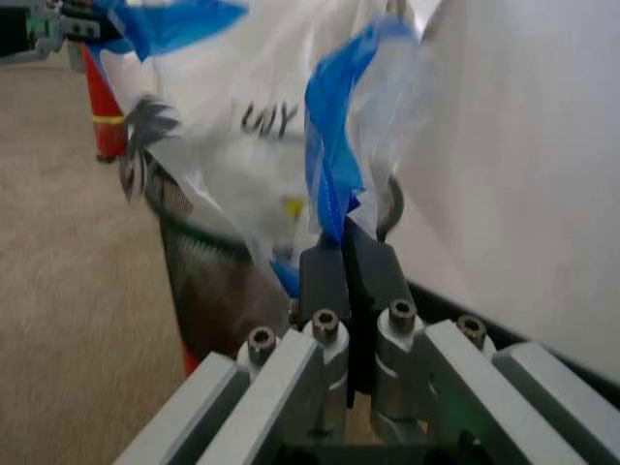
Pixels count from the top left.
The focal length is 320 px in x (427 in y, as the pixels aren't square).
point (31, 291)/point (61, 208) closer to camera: Point (31, 291)
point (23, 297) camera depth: 51.6cm
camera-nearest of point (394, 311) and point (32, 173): Point (394, 311)
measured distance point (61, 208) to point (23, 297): 26.6cm
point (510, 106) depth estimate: 44.1cm
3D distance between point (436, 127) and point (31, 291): 70.5cm
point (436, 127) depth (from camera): 49.9cm
